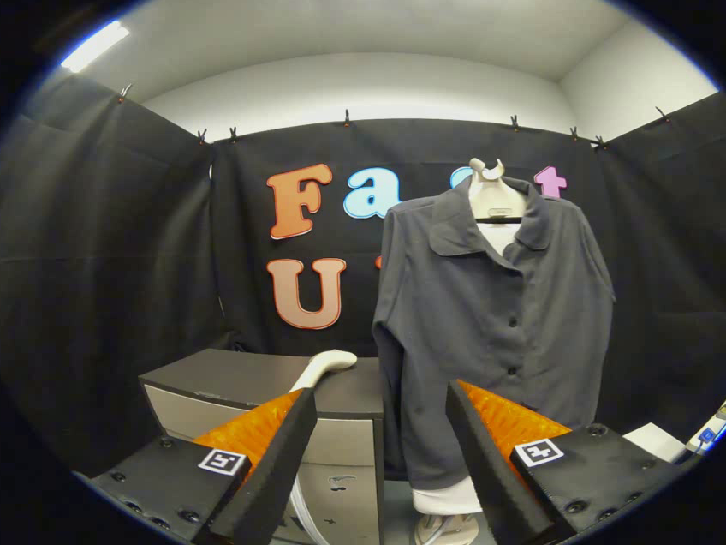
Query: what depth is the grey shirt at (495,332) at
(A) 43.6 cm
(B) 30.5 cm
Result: A
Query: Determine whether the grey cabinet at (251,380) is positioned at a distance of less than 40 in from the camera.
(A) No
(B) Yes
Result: B
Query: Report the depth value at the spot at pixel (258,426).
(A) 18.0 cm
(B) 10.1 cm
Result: B
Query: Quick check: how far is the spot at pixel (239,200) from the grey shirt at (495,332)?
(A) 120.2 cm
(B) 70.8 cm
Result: A
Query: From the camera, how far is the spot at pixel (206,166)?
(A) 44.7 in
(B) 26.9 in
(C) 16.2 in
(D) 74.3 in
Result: A
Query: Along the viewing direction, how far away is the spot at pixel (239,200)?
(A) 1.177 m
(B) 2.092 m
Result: A
